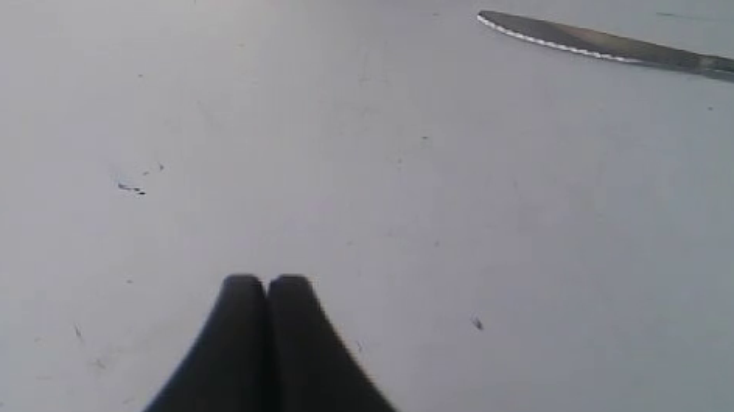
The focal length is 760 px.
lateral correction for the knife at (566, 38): right
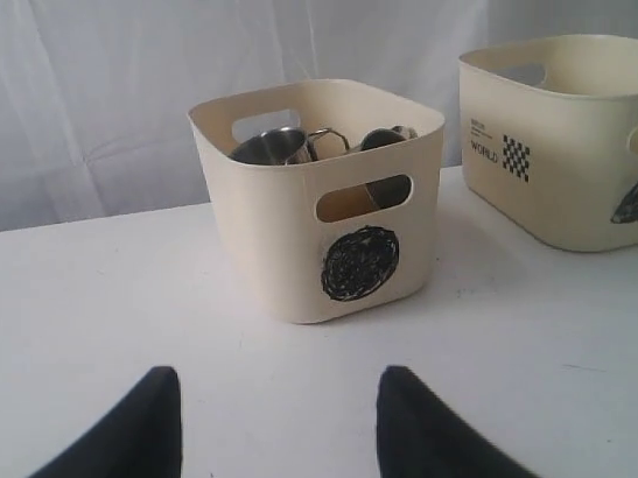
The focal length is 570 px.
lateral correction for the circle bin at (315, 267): right
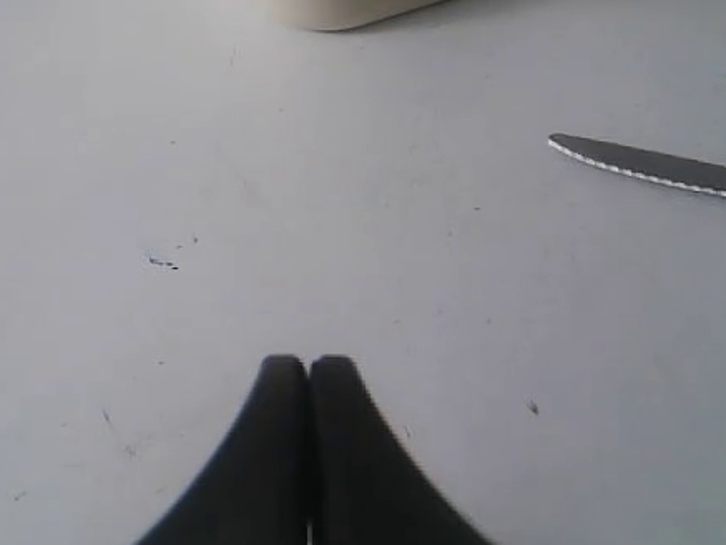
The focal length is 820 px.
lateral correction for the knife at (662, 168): right
